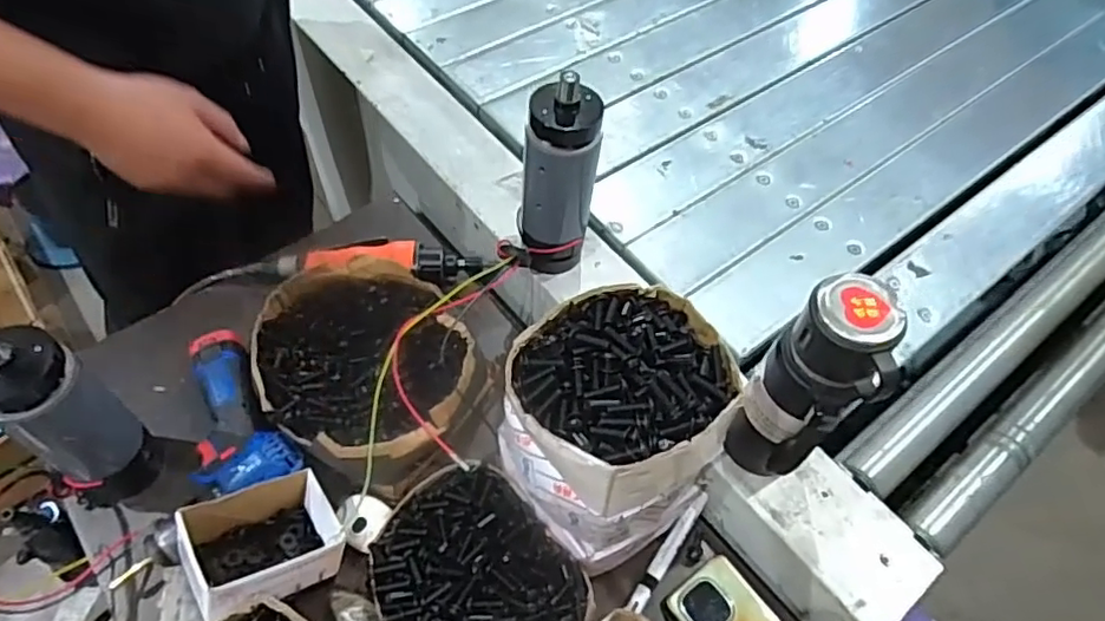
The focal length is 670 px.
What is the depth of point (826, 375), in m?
0.504
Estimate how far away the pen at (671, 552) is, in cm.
64.9
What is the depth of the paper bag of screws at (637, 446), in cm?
56.5
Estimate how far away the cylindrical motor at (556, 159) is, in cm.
68.5
